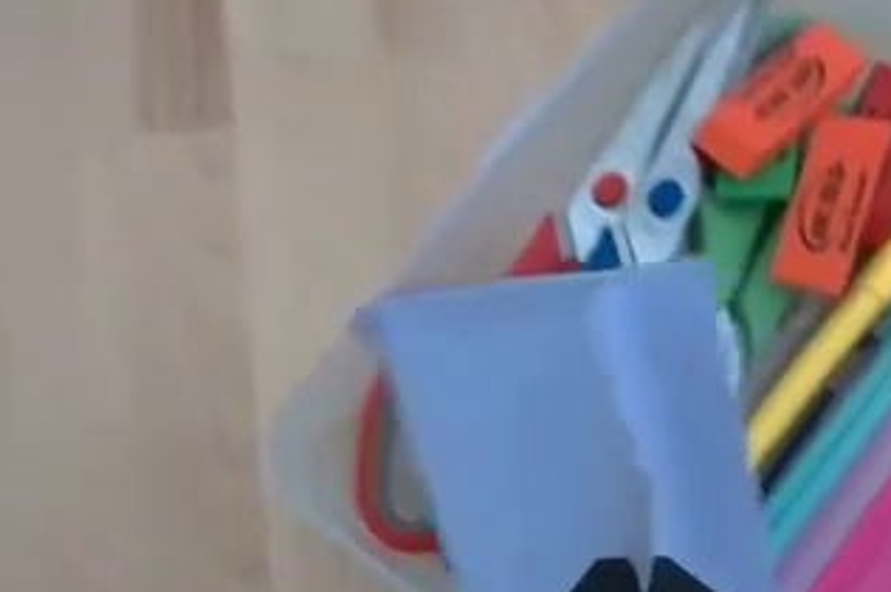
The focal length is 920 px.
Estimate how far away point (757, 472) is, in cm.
25.5
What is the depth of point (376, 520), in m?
0.241
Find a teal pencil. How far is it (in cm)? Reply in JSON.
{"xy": [852, 427], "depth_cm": 25.3}
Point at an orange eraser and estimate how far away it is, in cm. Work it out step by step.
Location: (802, 77)
Endpoints: (717, 163), (841, 40)
Size in the image = √((841 - 717)² + (163 - 40)²) = 175 px
Real size ≈ 4.9 cm
Depth = focal length · real size / size in the image = 920 · 4.9 / 175 = 25.8 cm
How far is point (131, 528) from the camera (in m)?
0.252
